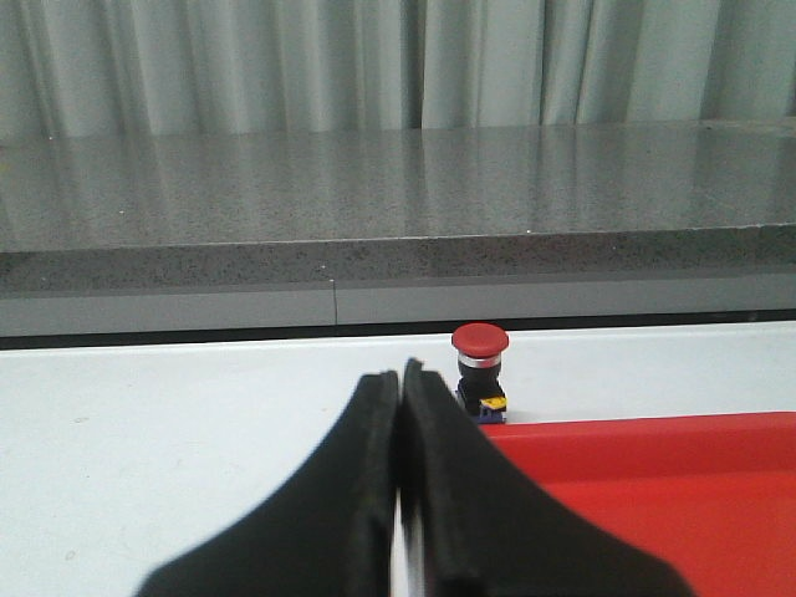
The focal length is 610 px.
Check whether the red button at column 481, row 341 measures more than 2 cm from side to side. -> yep
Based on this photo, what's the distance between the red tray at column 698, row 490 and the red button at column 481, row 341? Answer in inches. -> 6.2 in
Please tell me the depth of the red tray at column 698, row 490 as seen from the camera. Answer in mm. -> 374 mm
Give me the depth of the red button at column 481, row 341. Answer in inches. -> 16.0 in
